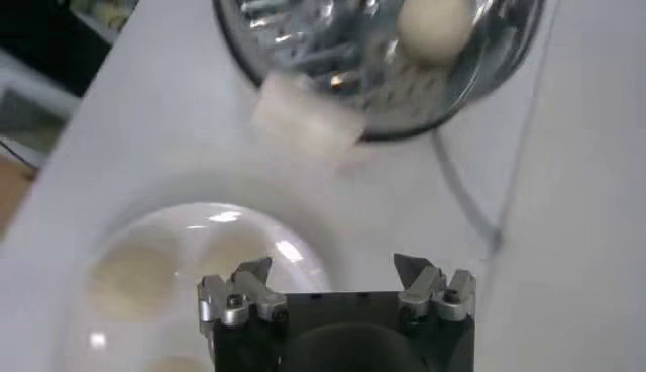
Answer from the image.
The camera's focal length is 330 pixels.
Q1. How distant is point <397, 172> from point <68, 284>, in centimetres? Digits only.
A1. 43.6

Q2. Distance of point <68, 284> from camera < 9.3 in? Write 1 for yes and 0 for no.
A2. 0

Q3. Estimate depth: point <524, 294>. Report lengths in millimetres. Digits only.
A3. 482

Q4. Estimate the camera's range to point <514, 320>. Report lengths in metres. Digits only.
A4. 0.472

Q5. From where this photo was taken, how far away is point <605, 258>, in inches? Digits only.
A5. 20.4

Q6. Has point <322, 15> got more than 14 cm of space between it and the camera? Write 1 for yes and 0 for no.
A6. 1

